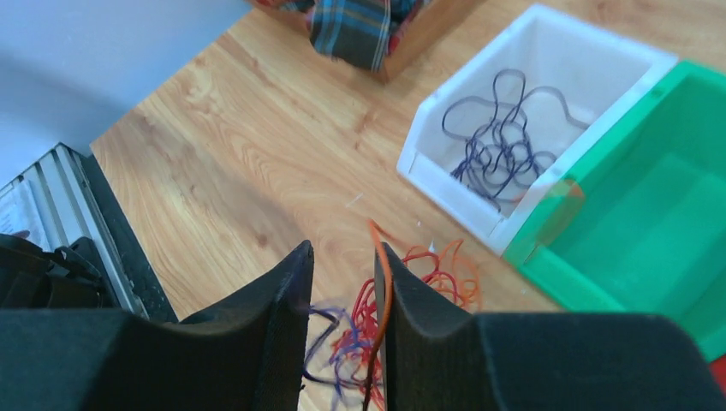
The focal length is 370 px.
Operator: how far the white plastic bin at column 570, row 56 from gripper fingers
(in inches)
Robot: 11.4 in
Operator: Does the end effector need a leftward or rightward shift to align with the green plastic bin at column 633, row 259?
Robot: right
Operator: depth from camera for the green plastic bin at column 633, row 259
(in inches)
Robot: 11.0 in
